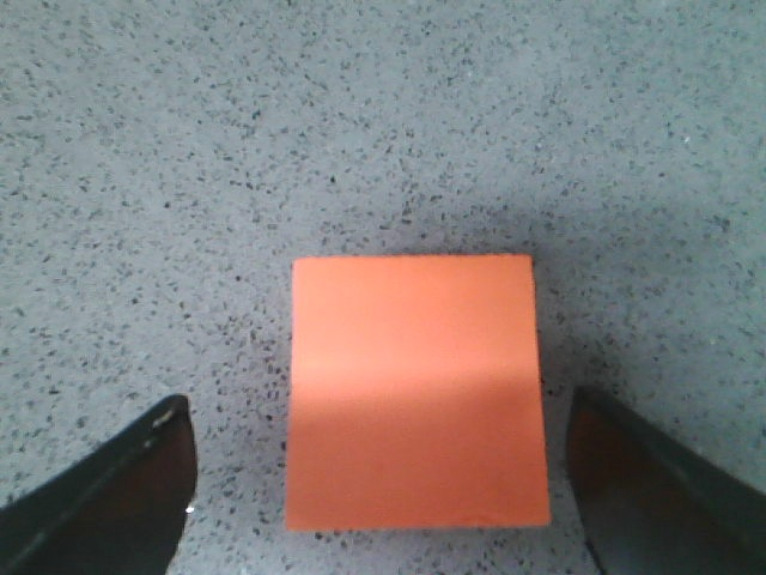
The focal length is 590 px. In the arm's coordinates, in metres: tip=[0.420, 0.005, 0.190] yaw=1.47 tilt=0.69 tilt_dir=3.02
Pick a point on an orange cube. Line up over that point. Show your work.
Orange cube: at (415, 388)
Where the gripper would land: (393, 440)
Error right in the image ~ 0.006 m
Error up in the image ~ 0.012 m
Image right, in the arm's axes = (cos(yaw), sin(yaw)) = (cos(1.47), sin(1.47)) = (0.101, 0.995)
Image up, in the arm's axes = (-sin(yaw), cos(yaw)) = (-0.995, 0.101)
Move = error right * image right + error up * image up = 0.006 * (0.101, 0.995) + 0.012 * (-0.995, 0.101) = (-0.011, 0.007) m
New position = tip + move = (0.420, 0.005) + (-0.011, 0.007) = (0.409, 0.012) m
Length of the move = sqrt((-0.011)**2 + 0.007**2) = 0.013 m
Lined up before moving (within 0.02 m)? 0.013 < 0.02, so yes
